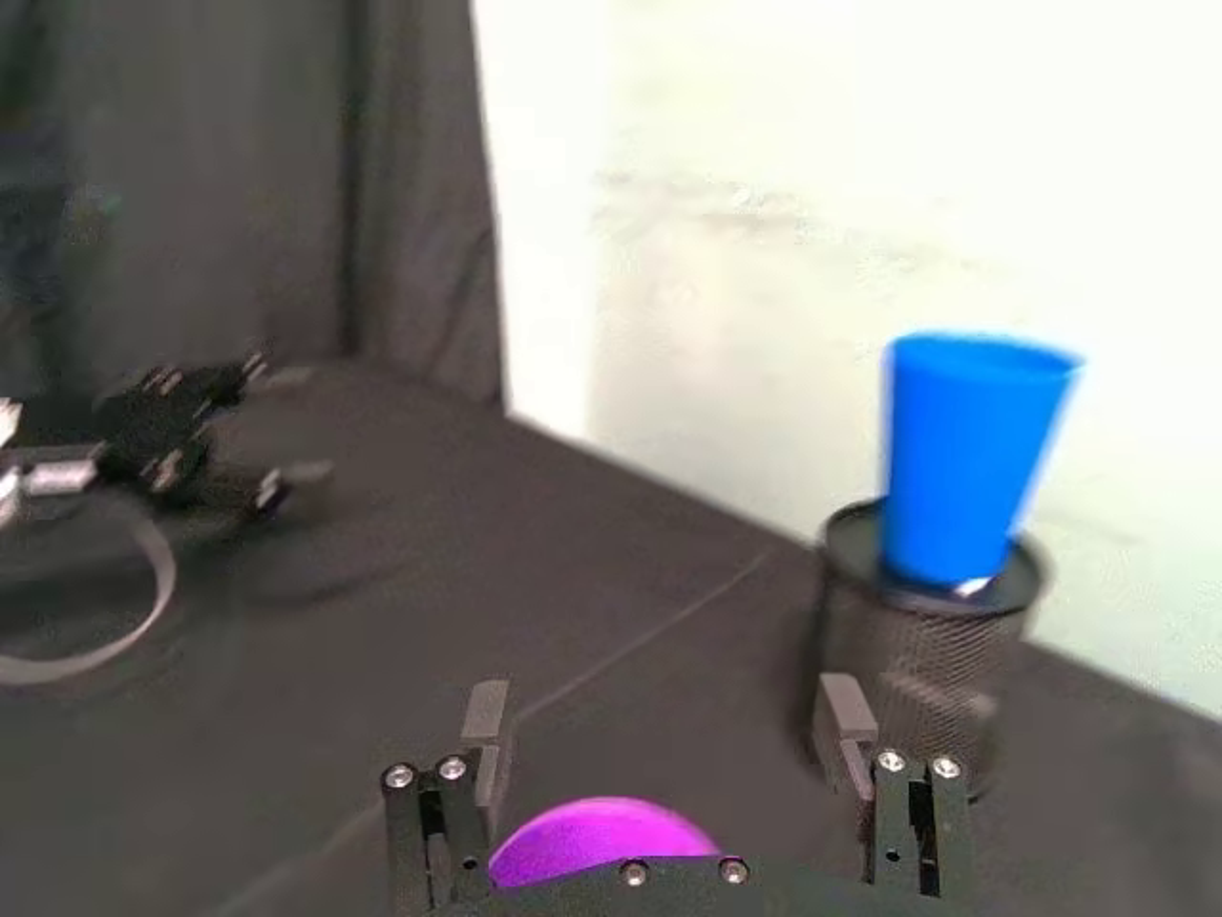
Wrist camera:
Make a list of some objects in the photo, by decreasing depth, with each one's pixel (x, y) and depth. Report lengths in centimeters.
black curtain: [182, 180]; 71.2 cm
black mesh container: [930, 665]; 27.0 cm
blue plastic cup: [972, 417]; 24.5 cm

